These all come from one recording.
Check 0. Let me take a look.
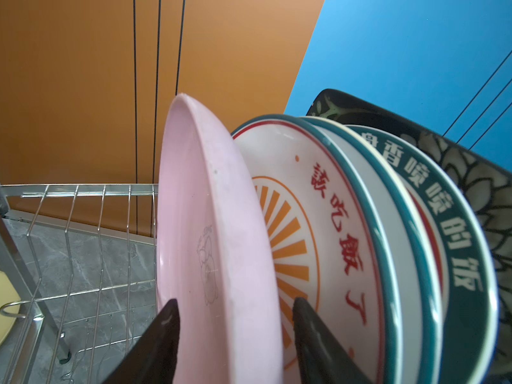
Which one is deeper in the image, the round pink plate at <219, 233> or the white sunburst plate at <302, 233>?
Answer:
the white sunburst plate
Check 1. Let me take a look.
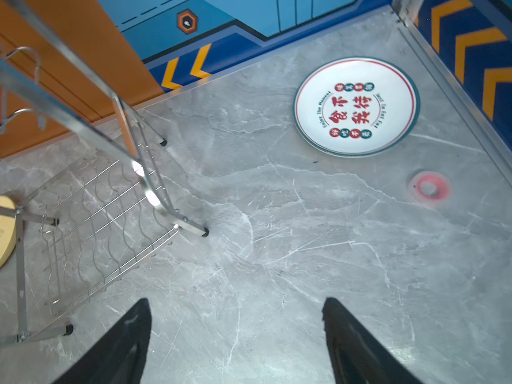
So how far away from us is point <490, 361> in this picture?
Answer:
28.1 cm
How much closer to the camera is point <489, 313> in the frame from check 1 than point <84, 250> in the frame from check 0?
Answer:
18.0 cm
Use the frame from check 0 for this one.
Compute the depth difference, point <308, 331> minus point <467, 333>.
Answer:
-3.2 cm
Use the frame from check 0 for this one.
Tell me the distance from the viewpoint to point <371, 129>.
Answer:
15.7 cm
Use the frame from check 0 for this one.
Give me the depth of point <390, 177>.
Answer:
9.7 cm
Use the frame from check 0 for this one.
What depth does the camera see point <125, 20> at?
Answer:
31.3 cm
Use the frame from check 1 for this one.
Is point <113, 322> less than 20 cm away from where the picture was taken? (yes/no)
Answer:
no
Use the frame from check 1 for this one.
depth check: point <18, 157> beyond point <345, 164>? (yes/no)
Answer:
yes
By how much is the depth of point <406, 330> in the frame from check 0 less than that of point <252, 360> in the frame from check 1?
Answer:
23.8 cm
